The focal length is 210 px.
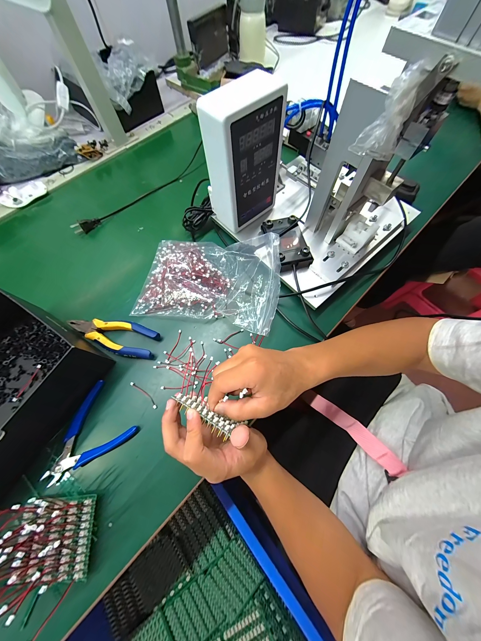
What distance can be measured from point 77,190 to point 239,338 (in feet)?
2.289

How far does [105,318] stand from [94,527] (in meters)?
0.795

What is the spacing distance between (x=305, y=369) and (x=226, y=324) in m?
0.165

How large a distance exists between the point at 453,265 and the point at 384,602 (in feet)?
2.981

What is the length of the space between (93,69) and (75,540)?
824 mm

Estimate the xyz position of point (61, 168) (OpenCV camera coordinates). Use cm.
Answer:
(-46.3, -39.3, 53.9)

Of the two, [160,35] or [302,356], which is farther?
[160,35]

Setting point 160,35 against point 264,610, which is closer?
point 264,610

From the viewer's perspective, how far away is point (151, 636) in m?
0.395

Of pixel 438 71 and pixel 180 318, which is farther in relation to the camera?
pixel 180 318

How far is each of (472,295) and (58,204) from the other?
1.811m

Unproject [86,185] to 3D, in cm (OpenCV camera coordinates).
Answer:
(-45.9, -40.2, 61.9)

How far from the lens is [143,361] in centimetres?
33.8

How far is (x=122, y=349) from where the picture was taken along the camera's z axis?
1.079 ft

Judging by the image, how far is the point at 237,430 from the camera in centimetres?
19.3

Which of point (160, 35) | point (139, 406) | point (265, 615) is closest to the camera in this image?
point (139, 406)

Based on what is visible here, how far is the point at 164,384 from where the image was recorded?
0.325 meters

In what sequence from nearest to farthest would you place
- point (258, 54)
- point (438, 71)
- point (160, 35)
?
point (438, 71), point (258, 54), point (160, 35)

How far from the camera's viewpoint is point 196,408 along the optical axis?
0.760ft

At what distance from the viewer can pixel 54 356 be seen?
33.3 cm

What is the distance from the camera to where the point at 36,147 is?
0.505m

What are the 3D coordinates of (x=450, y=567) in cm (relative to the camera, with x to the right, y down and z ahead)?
(18.0, 21.2, 18.1)

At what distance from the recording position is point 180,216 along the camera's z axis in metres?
0.769
